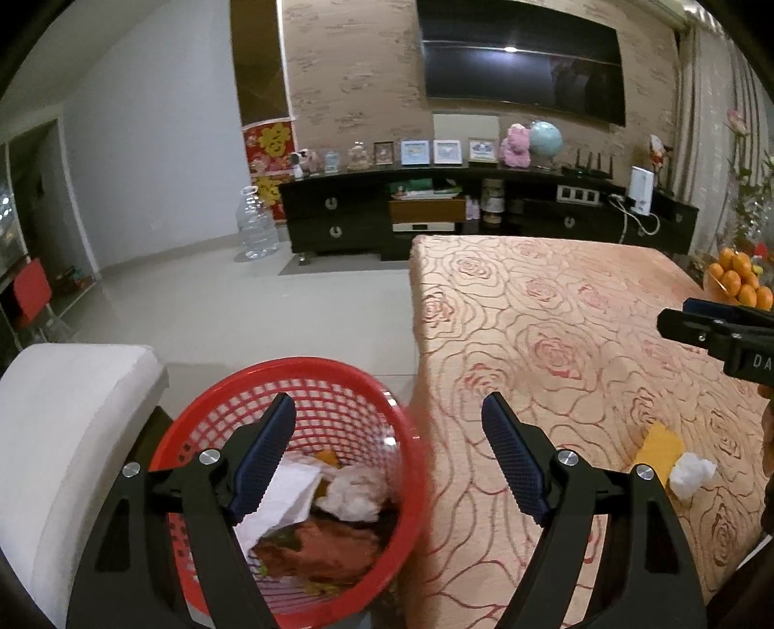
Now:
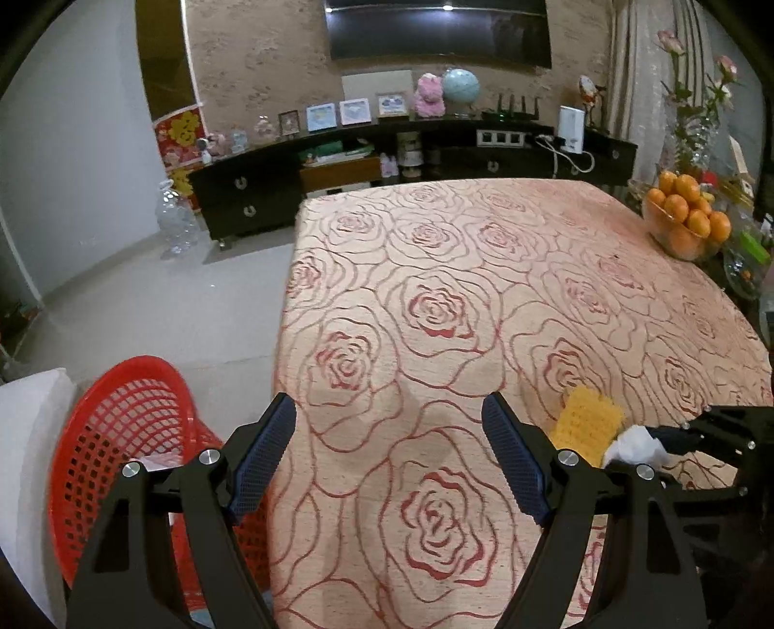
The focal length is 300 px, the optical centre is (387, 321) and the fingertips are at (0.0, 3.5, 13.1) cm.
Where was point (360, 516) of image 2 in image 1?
[509, 509]
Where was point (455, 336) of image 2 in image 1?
[570, 377]
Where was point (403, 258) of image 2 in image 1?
[522, 307]
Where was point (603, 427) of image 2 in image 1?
[669, 452]
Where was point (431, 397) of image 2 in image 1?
[557, 421]
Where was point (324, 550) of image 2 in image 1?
[478, 538]
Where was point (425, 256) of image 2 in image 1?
[540, 308]
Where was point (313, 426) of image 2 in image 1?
[468, 437]
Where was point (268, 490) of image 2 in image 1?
[426, 489]
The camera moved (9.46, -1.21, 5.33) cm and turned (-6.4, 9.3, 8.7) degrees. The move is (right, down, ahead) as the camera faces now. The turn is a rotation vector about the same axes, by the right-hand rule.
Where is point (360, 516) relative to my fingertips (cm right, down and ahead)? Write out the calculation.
In image 1: (509, 509)
Lens distortion: too large to triangulate
Depth ≈ 15.3 cm
Right of the camera ≈ -1.6 cm
Down from the camera ≈ 11.7 cm
From the fingertips = (right, down, depth) − fingertips = (-1.6, 11.7, 15.3) − (0.0, 3.5, 13.1) = (-1.6, 8.2, 2.2) cm
Would the fingertips close on that exact spot? no
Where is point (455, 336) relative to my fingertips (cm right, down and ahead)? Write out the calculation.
In image 1: (570, 377)
Lens distortion: too large to triangulate
Depth ≈ 25.1 cm
Right of the camera ≈ 5.9 cm
Down from the camera ≈ 1.2 cm
From the fingertips = (right, down, depth) − fingertips = (5.9, 1.2, 25.1) − (0.0, 3.5, 13.1) = (5.9, -2.3, 12.0) cm
Would the fingertips close on that exact spot? no
